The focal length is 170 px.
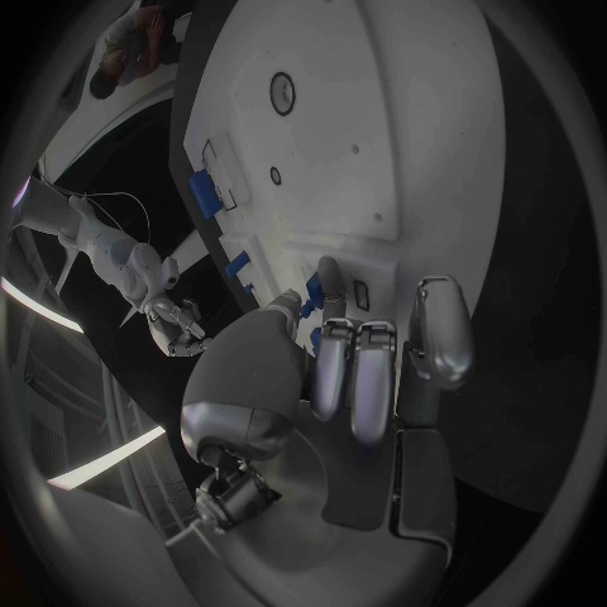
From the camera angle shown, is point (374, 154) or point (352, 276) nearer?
point (374, 154)

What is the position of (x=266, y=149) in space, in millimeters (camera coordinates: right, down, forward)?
(-31, -93, 108)

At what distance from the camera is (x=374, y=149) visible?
0.064 meters

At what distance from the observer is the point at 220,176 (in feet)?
0.518

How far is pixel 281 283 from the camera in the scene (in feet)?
0.807

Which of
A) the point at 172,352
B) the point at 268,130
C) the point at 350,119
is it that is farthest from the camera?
the point at 172,352

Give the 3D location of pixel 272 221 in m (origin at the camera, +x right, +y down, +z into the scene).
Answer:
(-0.037, -0.070, 0.174)

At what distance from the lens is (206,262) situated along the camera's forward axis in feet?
4.216

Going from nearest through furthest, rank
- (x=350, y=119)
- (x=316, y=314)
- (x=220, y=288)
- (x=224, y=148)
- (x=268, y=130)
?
(x=350, y=119) < (x=268, y=130) < (x=224, y=148) < (x=316, y=314) < (x=220, y=288)

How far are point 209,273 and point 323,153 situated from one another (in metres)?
1.476

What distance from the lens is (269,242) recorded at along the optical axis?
20.2 cm

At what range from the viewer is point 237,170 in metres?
0.154

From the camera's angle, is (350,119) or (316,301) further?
(316,301)

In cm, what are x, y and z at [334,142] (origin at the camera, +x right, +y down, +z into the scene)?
(1.4, -6.8, 7.5)

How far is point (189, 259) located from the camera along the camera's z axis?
1.210m

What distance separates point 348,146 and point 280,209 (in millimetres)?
82

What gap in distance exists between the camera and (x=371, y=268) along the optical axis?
4.22 inches

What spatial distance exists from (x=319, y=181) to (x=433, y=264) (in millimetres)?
78

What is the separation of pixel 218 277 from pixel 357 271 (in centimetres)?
146.0

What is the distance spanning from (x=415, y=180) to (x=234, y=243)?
25.6 centimetres

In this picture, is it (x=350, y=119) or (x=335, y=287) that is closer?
(x=350, y=119)

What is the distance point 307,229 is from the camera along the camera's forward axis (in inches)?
5.14

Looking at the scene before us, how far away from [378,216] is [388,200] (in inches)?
0.41
